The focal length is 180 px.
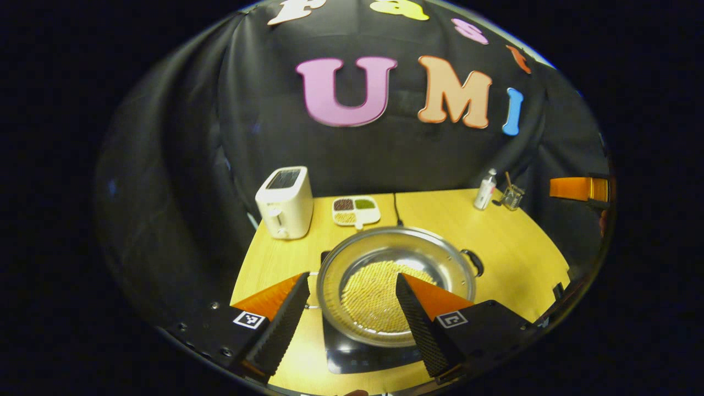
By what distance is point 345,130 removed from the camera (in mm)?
535

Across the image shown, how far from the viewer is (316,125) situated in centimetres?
52.0

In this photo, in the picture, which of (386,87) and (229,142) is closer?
(386,87)

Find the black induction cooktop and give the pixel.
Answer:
[357,355]

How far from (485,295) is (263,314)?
1.554 ft

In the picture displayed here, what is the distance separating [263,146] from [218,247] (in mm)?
511

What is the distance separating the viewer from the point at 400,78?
0.413m

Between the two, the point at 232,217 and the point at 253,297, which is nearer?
the point at 253,297

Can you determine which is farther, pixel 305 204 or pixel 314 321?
pixel 305 204

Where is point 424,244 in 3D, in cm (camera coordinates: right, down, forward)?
(15.0, 10.2, 33.8)

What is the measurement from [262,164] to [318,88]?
1.208 ft

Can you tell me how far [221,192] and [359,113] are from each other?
644mm

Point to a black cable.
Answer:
(395, 208)

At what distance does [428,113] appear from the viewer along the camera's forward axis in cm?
48.4

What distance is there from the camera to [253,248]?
45.1 centimetres

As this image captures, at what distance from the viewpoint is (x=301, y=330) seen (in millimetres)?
249

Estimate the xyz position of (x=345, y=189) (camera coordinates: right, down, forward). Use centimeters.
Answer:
(-3.1, -5.4, 67.9)

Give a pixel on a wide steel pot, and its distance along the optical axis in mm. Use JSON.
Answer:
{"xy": [440, 254], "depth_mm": 317}

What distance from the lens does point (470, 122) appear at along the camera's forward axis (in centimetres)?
49.1

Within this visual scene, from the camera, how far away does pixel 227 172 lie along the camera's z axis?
0.593 metres

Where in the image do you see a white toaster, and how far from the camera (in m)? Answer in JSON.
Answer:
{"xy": [285, 202], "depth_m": 0.420}
